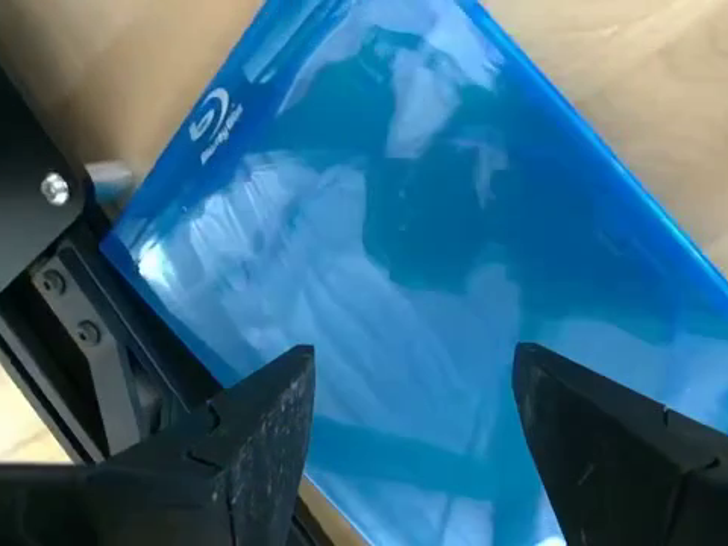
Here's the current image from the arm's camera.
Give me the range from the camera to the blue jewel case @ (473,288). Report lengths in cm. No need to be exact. 13 centimeters
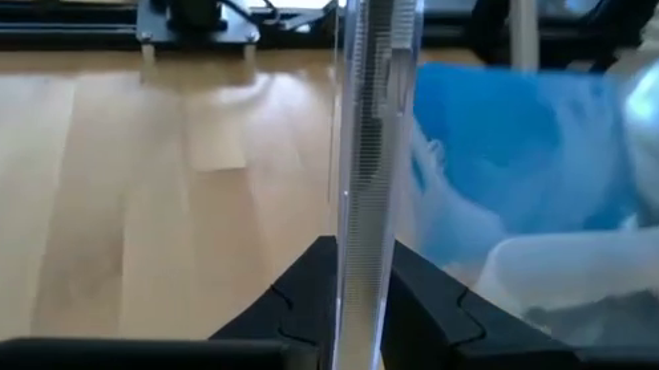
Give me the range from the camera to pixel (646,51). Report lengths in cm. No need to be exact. 66 centimeters
